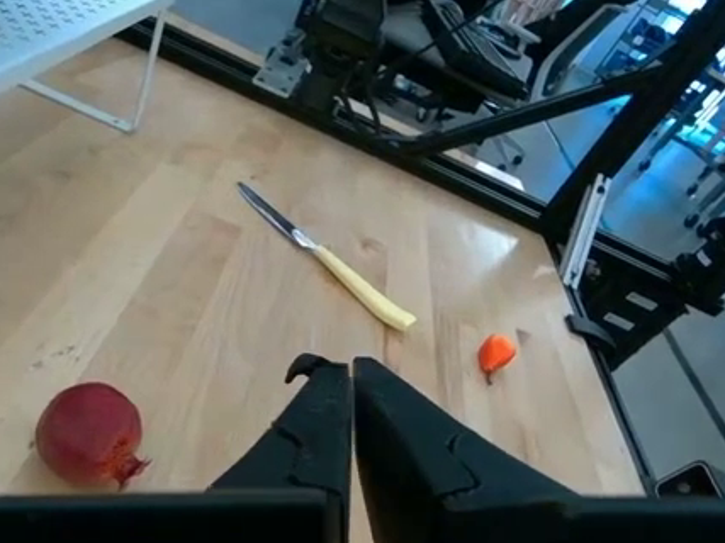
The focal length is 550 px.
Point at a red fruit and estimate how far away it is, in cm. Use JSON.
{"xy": [89, 435], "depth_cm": 24.2}
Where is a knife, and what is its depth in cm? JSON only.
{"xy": [382, 307], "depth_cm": 45.5}
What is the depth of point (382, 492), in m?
0.081
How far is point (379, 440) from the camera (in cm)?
8.1
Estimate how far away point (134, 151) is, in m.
0.505
